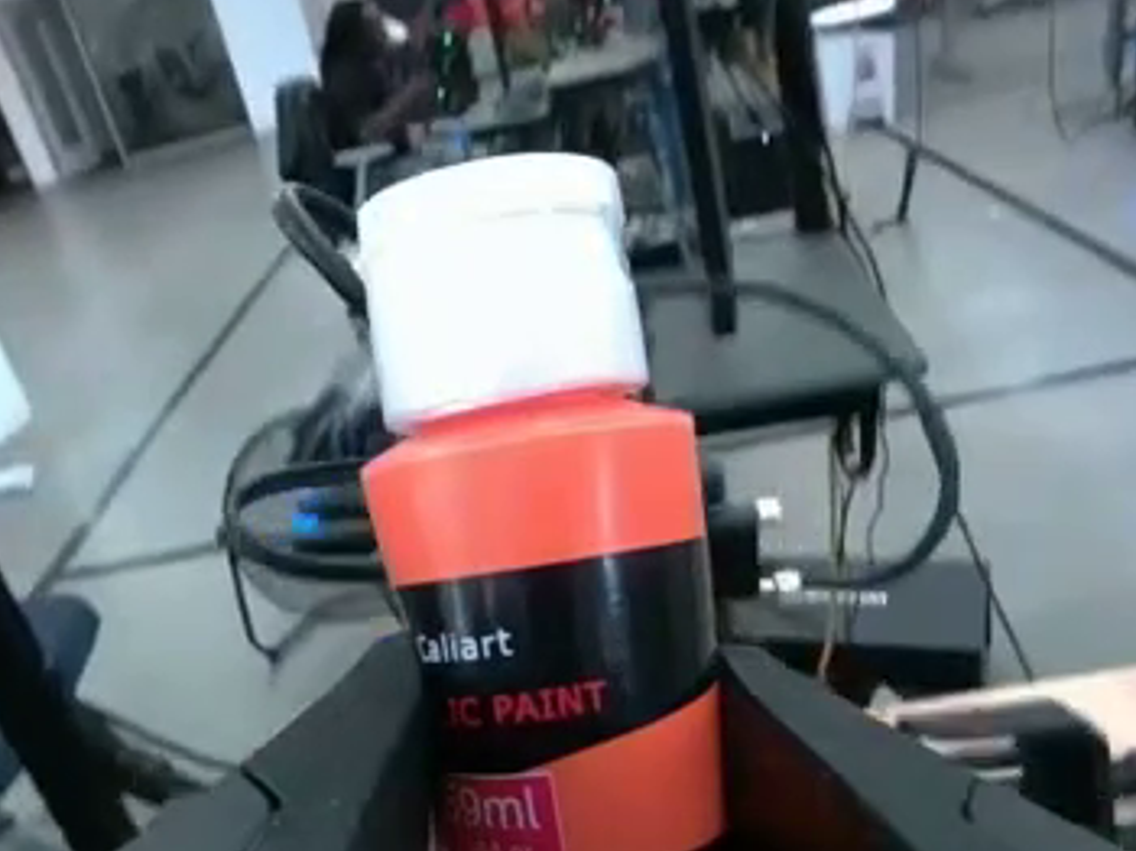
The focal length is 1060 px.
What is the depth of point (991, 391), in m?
3.126
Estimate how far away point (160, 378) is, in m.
5.024
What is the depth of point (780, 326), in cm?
122.4
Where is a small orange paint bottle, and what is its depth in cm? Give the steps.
Location: (533, 495)
Opposite edges: (417, 647), (714, 610)
Size in pixels = √((714 − 417)² + (647 − 610)²) = 299 px
True size ≈ 2.8 cm
Depth = focal length × true size ÷ size in pixels = 1060 × 2.8 ÷ 299 = 9.9 cm
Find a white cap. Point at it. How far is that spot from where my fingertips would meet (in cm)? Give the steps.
Where the fingertips would meet: at (579, 686), depth ≈ 10.9 cm
White cap: at (491, 238), depth ≈ 9.4 cm
Ahead = object depth − fingertip depth = 9.4 − 10.9 = -1.5 cm
Right of the fingertips ≈ -0.9 cm
Down from the fingertips ≈ -4.2 cm
Straight-line distance = √(ahead² + right² + down²) = √((-1.5)² + (-0.9)² + (-4.2)²) = 4.5 cm
